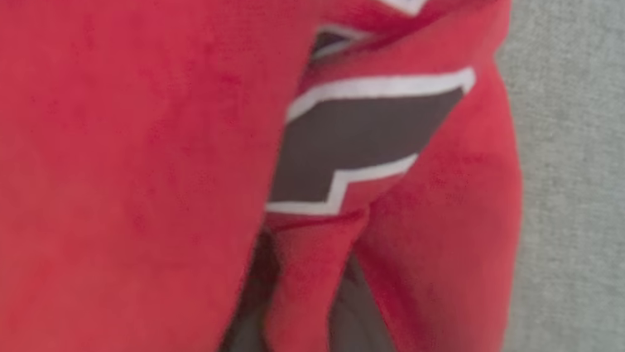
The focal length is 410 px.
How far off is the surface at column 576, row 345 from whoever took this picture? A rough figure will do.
~10 centimeters
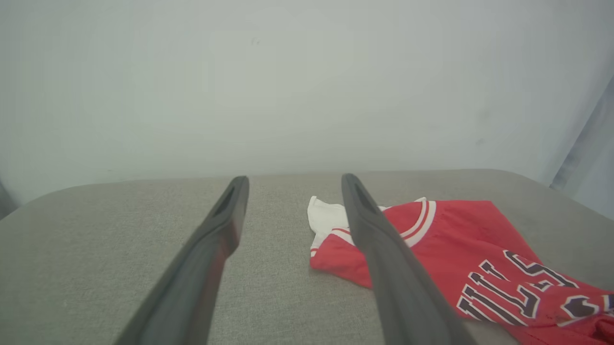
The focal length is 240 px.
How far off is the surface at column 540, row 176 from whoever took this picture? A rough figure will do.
~95 centimeters
